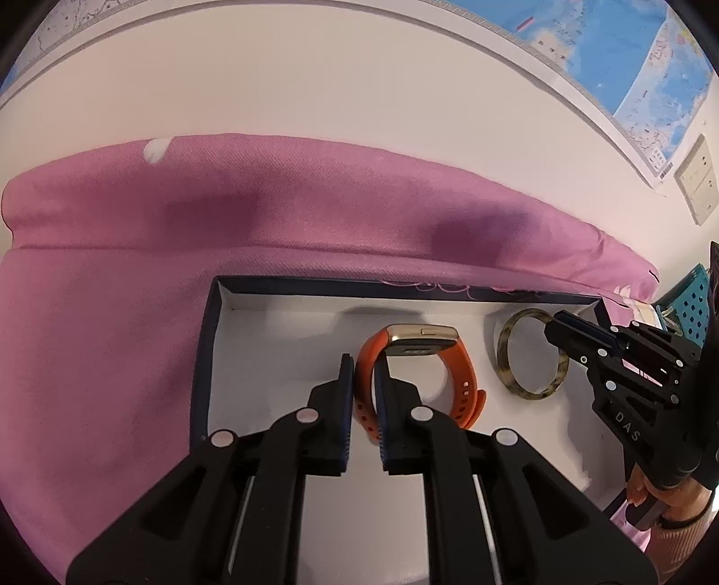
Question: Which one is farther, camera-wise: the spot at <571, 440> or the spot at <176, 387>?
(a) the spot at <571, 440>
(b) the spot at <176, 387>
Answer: a

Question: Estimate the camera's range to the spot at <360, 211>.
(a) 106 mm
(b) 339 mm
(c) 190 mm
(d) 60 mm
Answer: c

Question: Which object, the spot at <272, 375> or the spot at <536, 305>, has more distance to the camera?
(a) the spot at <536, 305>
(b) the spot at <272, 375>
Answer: a

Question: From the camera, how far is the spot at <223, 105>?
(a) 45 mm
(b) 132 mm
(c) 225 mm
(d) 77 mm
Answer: b

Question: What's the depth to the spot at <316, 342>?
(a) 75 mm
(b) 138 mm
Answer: b

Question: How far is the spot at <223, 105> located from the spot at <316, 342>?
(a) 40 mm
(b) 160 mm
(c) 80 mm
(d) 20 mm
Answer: b

